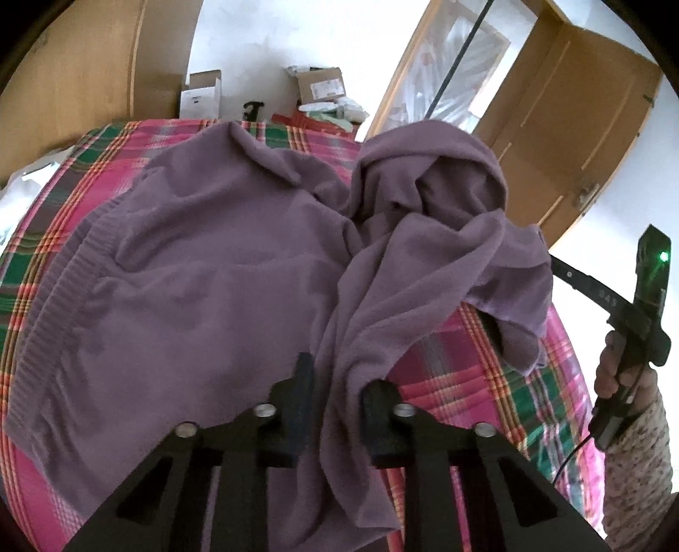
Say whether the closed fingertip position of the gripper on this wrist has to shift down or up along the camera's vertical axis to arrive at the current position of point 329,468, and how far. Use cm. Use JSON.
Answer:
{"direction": "down", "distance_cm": 4.9}

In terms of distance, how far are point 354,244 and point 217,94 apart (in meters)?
1.153

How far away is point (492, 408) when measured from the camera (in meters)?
0.181

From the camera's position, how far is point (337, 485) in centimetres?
9.9

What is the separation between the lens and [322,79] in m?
0.826

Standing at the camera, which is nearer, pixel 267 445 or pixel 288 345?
pixel 267 445

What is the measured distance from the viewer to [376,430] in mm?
75

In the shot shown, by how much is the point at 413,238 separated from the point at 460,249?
2.9cm

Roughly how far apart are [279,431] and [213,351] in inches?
3.13

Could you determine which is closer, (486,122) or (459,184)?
(459,184)

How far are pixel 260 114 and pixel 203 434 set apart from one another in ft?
4.356

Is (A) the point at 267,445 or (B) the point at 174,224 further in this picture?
(B) the point at 174,224

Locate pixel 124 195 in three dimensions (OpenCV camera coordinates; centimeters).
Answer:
(-18.2, -8.2, 15.6)

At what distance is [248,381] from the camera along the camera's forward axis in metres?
0.131

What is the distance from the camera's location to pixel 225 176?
0.196m

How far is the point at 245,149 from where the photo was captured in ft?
0.668

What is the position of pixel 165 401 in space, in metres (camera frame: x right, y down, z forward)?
(-0.092, 0.059, 0.109)

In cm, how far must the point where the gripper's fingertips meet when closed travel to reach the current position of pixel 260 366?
4.4

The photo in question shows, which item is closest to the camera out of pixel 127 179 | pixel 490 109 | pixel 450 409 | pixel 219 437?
pixel 219 437

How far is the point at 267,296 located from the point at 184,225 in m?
0.090

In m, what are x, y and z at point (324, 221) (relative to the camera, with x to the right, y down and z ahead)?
(-0.011, -0.055, 0.201)

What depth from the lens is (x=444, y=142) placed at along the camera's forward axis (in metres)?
0.144

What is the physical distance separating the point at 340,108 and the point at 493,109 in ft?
3.977

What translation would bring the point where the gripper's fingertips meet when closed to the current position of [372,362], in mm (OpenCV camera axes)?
(15, -4, -20)

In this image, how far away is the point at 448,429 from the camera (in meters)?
0.070

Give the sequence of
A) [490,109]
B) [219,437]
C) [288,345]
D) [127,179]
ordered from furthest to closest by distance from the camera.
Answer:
[490,109]
[127,179]
[288,345]
[219,437]

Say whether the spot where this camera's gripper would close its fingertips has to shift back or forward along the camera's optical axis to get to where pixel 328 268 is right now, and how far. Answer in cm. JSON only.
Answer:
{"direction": "forward", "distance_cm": 5.2}
